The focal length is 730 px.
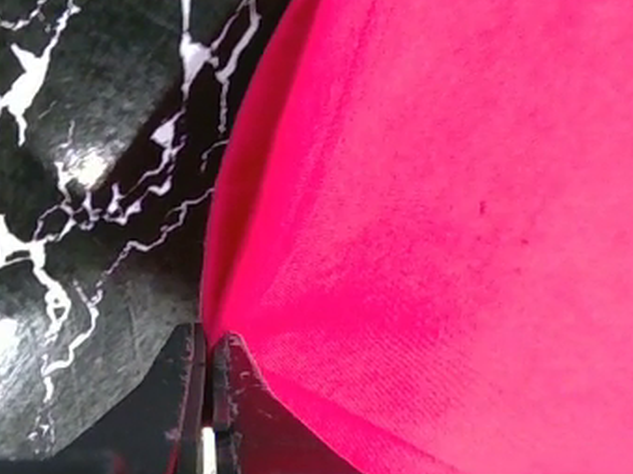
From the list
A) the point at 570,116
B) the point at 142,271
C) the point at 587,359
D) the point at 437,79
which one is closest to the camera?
the point at 142,271

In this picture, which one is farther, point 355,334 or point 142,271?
point 355,334

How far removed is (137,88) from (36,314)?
63 millimetres

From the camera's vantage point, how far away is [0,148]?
16.6 centimetres

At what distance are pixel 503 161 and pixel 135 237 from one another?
0.377 feet

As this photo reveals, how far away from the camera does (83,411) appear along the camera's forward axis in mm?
192

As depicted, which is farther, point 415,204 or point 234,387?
point 415,204

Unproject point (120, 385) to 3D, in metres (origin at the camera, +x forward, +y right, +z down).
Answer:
(0.195, -0.054, 0.041)

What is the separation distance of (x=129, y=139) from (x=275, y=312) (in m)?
0.06

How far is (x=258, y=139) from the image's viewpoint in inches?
7.17

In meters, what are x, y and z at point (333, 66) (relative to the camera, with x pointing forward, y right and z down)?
(0.193, 0.004, -0.045)

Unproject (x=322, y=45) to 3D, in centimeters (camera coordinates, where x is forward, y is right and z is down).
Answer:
(18.9, 0.1, -4.9)

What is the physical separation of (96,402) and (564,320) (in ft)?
0.52

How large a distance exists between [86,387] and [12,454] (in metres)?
0.03

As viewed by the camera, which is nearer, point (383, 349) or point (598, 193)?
point (383, 349)

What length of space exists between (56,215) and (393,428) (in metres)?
0.12

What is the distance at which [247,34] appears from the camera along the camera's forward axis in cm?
18.7

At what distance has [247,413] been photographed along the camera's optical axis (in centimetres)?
9.6

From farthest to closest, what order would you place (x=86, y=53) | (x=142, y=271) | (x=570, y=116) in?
(x=570, y=116) → (x=142, y=271) → (x=86, y=53)

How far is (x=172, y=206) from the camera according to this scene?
0.19 meters

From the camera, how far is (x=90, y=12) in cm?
16.8

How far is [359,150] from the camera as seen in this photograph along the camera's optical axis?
0.673 feet

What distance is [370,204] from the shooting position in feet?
0.69
